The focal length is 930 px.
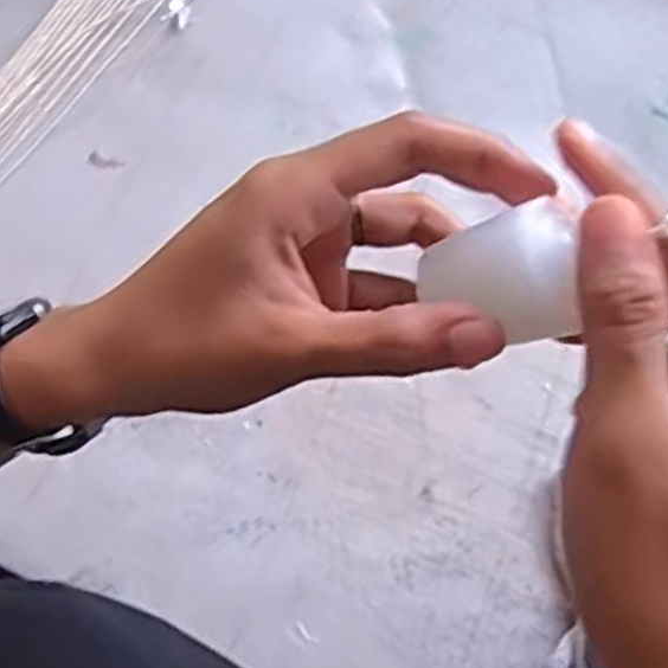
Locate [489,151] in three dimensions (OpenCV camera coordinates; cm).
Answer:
(4.4, -5.3, 27.2)

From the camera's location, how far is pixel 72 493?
1.537 ft

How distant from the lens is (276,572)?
1.557 feet

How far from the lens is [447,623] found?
0.475 meters

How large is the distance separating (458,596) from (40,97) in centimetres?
33.8

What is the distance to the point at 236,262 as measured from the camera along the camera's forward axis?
27.2 cm

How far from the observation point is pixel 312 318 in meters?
0.271

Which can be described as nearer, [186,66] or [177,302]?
[177,302]

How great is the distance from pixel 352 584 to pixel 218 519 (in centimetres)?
7.0

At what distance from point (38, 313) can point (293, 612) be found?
22.3cm

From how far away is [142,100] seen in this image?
0.515 meters

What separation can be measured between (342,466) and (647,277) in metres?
0.271

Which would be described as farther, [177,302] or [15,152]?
[15,152]

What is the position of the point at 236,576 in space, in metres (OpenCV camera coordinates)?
(-0.049, 0.114, 0.473)

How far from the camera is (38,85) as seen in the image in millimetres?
503

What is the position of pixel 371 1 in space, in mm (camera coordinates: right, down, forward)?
(22, -195, 533)

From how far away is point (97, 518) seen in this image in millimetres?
468

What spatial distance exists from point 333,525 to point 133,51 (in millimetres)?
281

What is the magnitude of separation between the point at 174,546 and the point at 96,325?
209 mm

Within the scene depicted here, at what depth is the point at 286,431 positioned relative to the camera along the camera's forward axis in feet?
1.602
